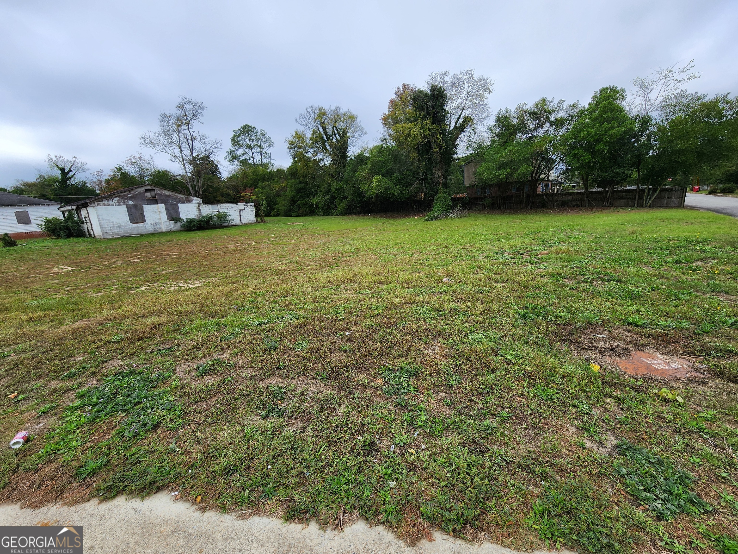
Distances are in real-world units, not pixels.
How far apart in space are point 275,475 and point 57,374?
2770 millimetres

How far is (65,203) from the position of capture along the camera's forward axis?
26172 millimetres

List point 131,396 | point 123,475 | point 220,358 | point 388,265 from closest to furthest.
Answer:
point 123,475 < point 131,396 < point 220,358 < point 388,265

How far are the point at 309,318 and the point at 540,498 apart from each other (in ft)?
9.52

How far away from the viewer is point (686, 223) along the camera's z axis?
940 cm

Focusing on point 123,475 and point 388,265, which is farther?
point 388,265

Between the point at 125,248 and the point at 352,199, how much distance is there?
21121 mm

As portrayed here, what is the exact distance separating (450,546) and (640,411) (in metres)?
1.66

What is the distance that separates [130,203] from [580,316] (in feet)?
84.0

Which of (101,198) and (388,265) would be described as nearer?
(388,265)

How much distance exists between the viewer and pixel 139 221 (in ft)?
64.9

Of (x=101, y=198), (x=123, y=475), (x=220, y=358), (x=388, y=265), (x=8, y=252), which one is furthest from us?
(x=101, y=198)

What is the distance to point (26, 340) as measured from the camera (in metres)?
3.46

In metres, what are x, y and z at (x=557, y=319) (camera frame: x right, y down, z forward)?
(2.20, 0.50, 3.21)

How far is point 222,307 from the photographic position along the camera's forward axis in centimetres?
430

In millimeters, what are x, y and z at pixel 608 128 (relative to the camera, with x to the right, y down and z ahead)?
(13213, -8209, 15148)

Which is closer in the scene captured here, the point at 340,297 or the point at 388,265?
the point at 340,297

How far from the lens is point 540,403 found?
6.66 ft

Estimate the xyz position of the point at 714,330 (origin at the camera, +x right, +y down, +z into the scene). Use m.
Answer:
(3.48, 0.54, 2.76)

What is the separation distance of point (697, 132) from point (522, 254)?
16.1 meters

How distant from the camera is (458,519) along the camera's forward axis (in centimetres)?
136

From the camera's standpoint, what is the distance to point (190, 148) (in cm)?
2942

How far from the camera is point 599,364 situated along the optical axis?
7.95 feet
